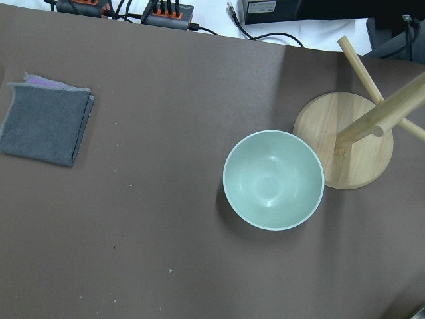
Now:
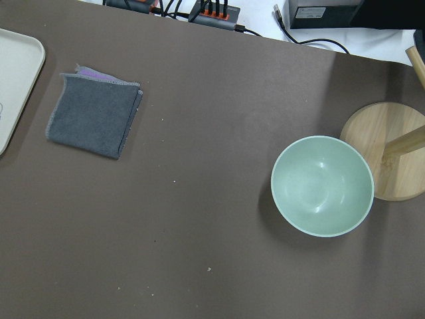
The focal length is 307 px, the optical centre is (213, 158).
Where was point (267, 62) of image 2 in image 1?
[219, 60]
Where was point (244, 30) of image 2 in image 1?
[198, 28]
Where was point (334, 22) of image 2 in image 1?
[287, 16]
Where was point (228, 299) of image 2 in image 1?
[191, 299]
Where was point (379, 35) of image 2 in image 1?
[332, 26]
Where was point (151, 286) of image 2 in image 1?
[113, 292]
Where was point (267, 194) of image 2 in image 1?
[224, 191]
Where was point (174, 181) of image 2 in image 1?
[131, 185]
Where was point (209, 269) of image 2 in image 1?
[170, 271]
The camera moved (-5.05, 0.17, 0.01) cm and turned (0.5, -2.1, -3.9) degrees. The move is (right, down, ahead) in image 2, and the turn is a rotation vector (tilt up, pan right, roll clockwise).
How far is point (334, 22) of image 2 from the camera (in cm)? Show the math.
Same point in image 1: (287, 16)
Lens distortion: small
Corrected for the turn = (287, 16) rotated by (-0.5, 2.1, 3.9) degrees = (308, 24)
Parallax in x = 308 − 334 = -26 px
Pixels from centre = 308 − 213 = 95 px
Depth = (focal length × move right − pixels from centre × move ahead) ÷ parallax = (307 × (-5.05) − 95 × 0.01) ÷ (-26) = (-1550.35 − 0.95) ÷ (-26) = -1551.3 ÷ (-26) = 59.7 cm
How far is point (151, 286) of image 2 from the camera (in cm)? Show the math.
Same point in image 1: (113, 292)
Lens distortion: small
Corrected for the turn = (113, 292) rotated by (-0.5, 2.1, 3.9) degrees = (116, 287)
Parallax in x = 116 − 151 = -35 px
Pixels from centre = 116 − 213 = -97 px
Depth = (focal length × move right − pixels from centre × move ahead) ÷ parallax = (307 × (-5.05) − (-97) × 0.01) ÷ (-35) = (-1550.35 − (-0.97)) ÷ (-35) = -1549.38 ÷ (-35) = 44.3 cm
